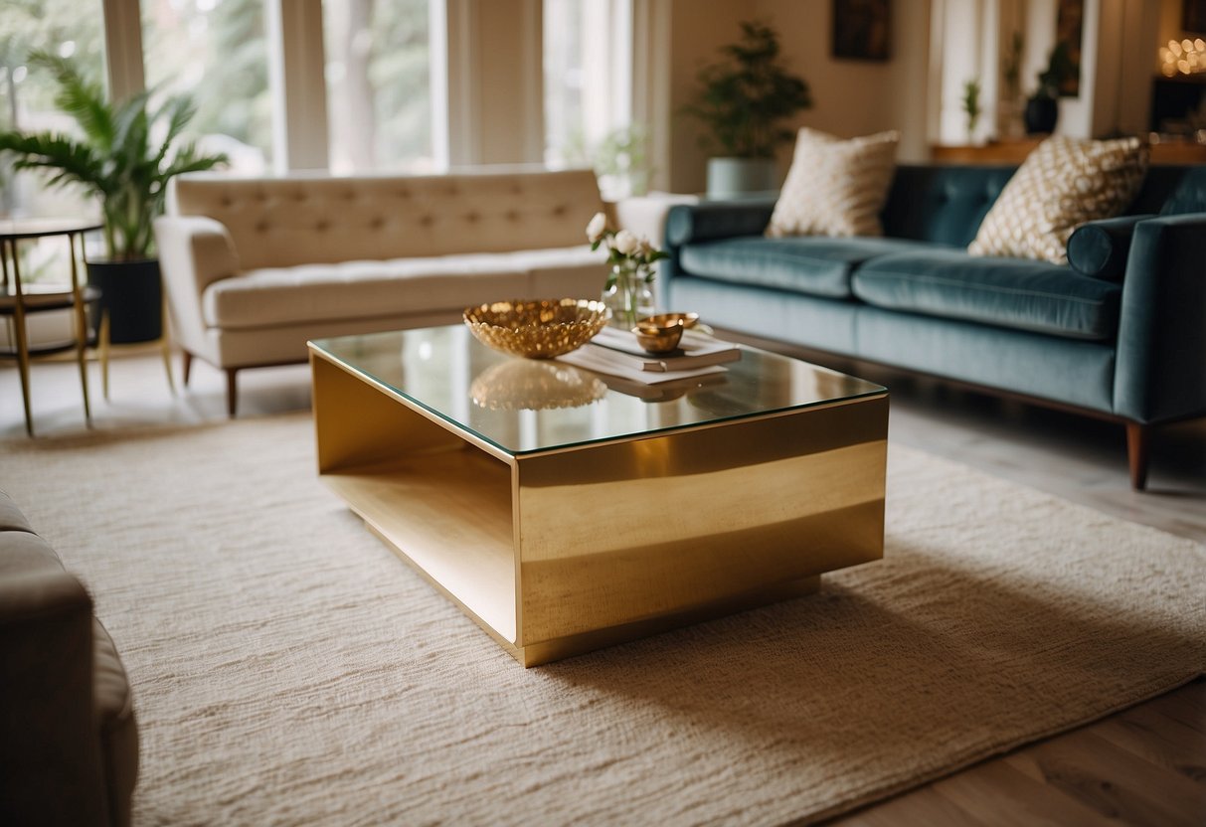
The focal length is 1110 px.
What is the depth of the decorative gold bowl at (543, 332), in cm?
254.5
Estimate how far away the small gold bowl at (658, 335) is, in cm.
251.8
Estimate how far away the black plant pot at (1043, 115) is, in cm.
760.9
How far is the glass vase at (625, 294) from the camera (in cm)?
278.9
